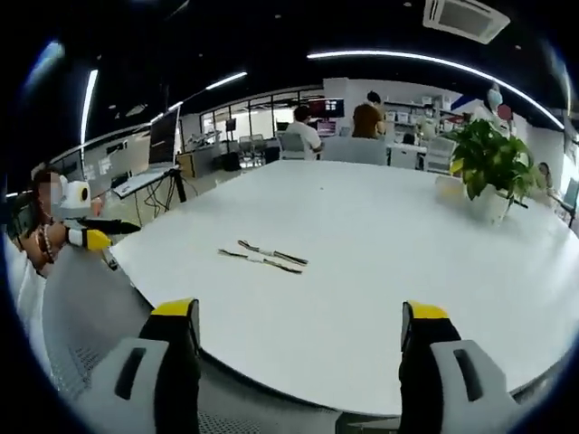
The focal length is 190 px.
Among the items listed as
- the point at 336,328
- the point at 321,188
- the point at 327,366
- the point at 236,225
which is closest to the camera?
the point at 327,366

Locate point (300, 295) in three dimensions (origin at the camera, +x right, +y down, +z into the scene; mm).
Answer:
(8, 111, 270)

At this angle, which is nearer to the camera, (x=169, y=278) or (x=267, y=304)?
(x=267, y=304)

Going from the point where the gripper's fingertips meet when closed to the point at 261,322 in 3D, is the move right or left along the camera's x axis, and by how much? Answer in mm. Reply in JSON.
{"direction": "left", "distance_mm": 58}

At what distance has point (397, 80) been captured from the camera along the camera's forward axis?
3.890m

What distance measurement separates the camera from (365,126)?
2228mm

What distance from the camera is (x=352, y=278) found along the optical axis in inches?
11.53

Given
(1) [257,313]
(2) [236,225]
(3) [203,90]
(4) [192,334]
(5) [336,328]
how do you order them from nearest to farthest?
(4) [192,334] < (5) [336,328] < (1) [257,313] < (2) [236,225] < (3) [203,90]

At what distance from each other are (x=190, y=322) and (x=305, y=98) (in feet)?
20.537

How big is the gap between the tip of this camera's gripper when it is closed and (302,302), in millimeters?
144

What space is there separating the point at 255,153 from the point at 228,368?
526.2 centimetres

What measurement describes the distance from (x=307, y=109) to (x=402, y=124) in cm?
372.7

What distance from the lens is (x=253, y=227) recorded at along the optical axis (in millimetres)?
465

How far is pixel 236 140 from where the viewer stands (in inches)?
190.51

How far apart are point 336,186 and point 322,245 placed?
0.391 meters

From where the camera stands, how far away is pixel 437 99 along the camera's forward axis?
11.661ft

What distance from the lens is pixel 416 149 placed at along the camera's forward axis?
2378 millimetres

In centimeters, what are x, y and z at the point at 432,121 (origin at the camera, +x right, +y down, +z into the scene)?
(311.2, -225.0, 307.6)

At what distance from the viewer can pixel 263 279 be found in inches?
11.97

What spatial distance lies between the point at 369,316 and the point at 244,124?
20.294ft

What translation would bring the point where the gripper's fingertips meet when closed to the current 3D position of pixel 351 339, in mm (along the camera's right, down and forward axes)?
(57, 91, 68)

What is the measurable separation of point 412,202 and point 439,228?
6.97 inches

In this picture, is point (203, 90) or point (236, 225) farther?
point (203, 90)

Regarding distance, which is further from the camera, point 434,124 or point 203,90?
point 203,90

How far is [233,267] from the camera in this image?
334 mm

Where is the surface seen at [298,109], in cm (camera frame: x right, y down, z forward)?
(3.4, -147.3, 224.2)

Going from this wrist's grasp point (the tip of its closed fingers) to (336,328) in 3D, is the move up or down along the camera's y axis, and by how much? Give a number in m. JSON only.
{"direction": "down", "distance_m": 0.083}
